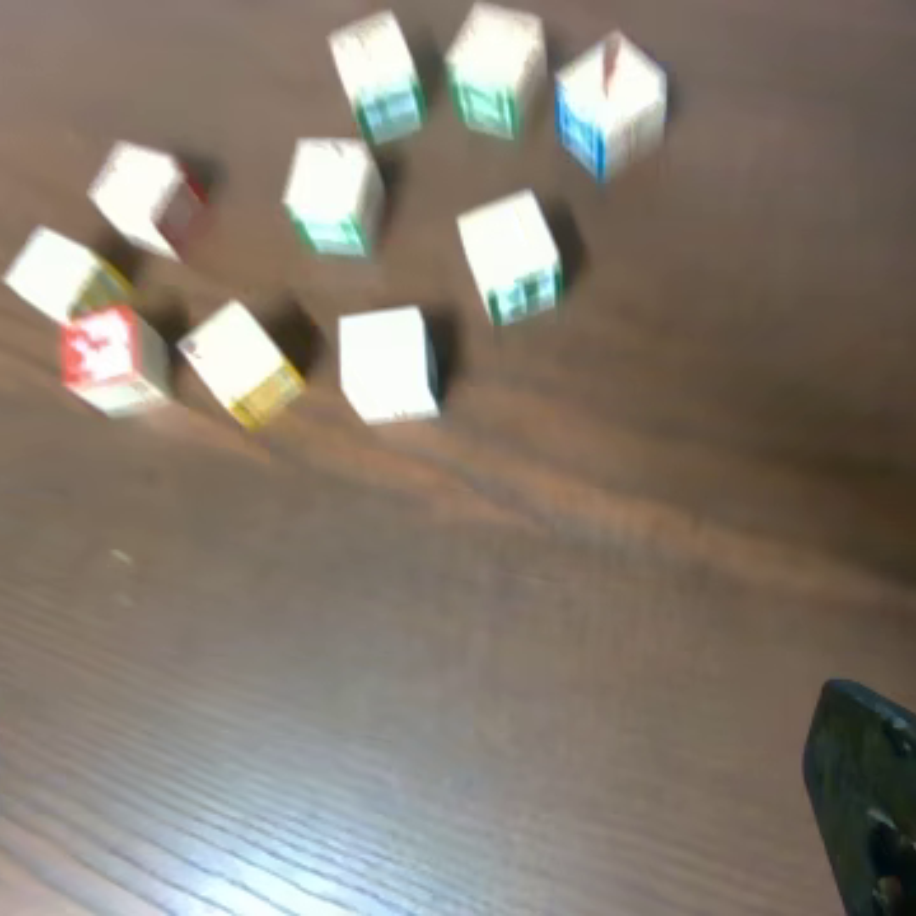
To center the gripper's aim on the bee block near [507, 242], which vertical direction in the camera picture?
The answer is up.
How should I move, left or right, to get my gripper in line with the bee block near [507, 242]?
My answer: right.
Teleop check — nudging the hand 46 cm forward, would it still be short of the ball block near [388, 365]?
No.
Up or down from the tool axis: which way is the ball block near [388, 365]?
Shift down.
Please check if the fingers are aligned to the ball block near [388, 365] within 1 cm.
No.
